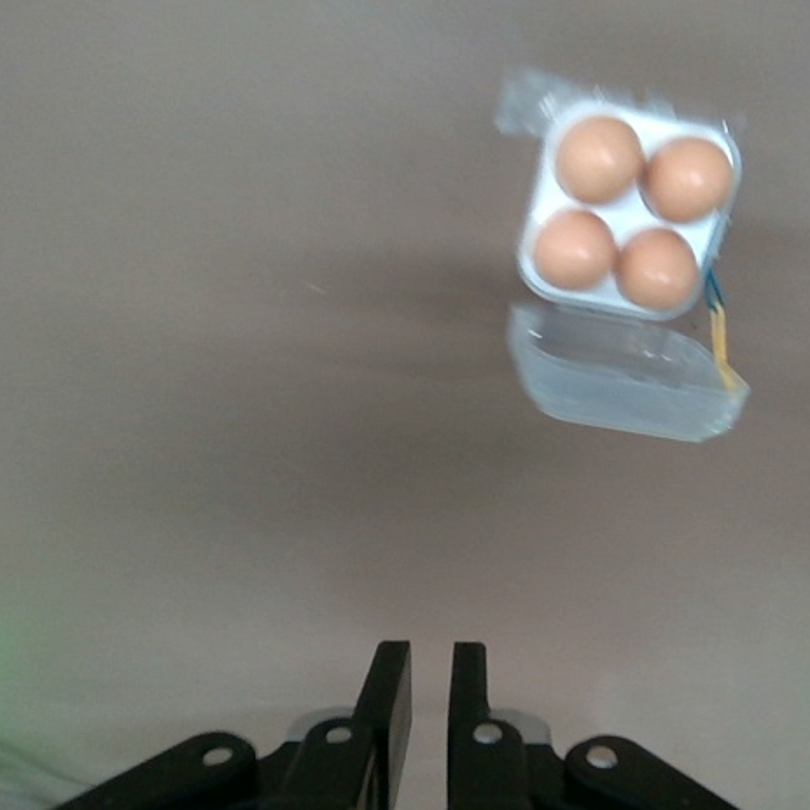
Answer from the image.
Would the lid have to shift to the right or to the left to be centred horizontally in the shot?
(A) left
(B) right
A
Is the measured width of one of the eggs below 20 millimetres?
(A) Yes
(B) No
B
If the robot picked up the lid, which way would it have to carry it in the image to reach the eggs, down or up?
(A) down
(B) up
B
